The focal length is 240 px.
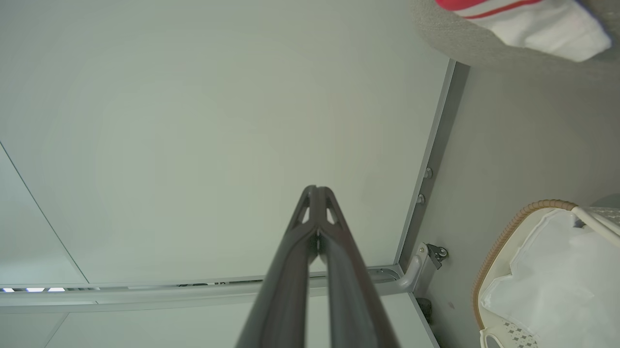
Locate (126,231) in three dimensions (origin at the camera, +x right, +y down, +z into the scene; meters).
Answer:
(-0.588, 0.188, 0.746)

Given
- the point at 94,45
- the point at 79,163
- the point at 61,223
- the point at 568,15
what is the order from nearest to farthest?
the point at 568,15
the point at 94,45
the point at 79,163
the point at 61,223

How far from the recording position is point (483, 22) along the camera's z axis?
15.5cm

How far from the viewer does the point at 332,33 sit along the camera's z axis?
547 millimetres

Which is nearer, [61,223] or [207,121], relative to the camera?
[207,121]

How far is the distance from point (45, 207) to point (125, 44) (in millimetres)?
555

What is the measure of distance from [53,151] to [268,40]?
63.4 cm

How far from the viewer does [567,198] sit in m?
0.399

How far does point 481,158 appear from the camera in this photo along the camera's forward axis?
595 mm

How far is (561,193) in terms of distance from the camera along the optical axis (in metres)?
0.409

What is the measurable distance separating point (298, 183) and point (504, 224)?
1.728 feet

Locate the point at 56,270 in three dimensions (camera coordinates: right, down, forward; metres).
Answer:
(-0.867, 0.337, 0.766)

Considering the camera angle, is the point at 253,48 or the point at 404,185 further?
the point at 404,185

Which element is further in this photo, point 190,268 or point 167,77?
point 190,268

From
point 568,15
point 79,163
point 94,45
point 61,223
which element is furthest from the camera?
point 61,223

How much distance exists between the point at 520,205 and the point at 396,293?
0.495 meters

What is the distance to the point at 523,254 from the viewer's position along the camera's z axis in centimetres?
37.9

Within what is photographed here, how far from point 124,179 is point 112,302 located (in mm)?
437

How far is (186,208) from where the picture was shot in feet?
2.381

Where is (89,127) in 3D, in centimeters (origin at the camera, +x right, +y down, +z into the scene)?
(-55.9, -11.5, 58.2)

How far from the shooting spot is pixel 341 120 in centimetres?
64.9

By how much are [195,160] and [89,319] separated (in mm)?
611

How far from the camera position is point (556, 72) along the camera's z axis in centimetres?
17.4
